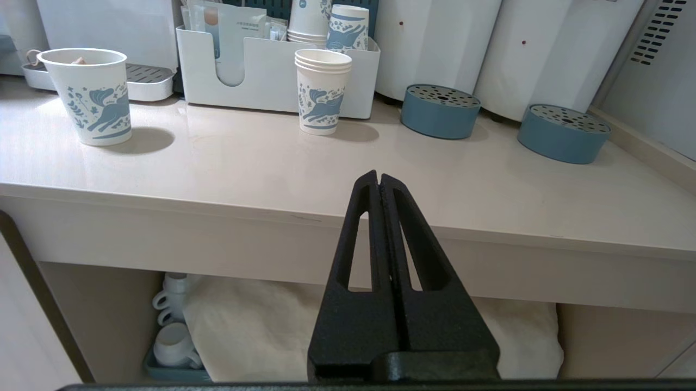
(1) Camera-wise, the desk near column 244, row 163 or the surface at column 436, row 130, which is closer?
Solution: The desk near column 244, row 163
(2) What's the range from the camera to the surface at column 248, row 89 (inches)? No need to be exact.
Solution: 20in
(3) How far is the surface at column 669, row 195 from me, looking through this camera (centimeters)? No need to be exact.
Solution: 48cm
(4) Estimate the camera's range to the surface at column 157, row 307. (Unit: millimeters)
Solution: 666mm
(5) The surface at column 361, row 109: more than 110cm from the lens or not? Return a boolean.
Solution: False
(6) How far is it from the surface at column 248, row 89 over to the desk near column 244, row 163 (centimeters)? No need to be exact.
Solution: 17cm
